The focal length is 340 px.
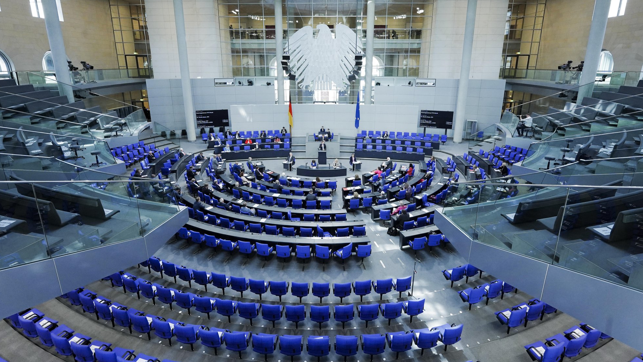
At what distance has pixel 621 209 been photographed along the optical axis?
14.9 ft

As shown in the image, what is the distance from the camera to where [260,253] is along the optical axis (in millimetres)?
10263

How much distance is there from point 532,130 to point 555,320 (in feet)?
41.0

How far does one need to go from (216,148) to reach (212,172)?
13.4ft

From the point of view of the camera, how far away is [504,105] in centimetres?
3170

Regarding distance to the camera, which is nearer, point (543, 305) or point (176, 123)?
point (543, 305)

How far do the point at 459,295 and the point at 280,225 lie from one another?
236 inches

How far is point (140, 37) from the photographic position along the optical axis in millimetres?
30871

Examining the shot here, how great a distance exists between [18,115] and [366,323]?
1463 cm

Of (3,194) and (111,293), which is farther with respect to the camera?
(111,293)

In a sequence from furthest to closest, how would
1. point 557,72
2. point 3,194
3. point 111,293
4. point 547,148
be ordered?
1. point 557,72
2. point 547,148
3. point 111,293
4. point 3,194

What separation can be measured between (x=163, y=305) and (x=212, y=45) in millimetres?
23578

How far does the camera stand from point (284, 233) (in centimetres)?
1140

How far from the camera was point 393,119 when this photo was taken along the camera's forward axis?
85.4 feet

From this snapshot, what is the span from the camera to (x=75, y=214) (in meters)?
5.98

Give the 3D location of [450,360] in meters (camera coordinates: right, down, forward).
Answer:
(2.67, 3.72, 7.00)

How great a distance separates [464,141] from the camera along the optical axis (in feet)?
87.3

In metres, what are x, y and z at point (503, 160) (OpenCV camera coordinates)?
(10.05, -1.11, 18.58)

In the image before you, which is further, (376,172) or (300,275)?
(376,172)

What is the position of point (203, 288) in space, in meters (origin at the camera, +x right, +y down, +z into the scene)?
(-3.32, 3.02, 9.54)

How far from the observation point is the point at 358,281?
8.54 meters

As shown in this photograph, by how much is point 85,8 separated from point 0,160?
1039 inches

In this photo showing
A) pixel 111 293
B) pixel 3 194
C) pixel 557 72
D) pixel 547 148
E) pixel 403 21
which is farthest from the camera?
pixel 403 21
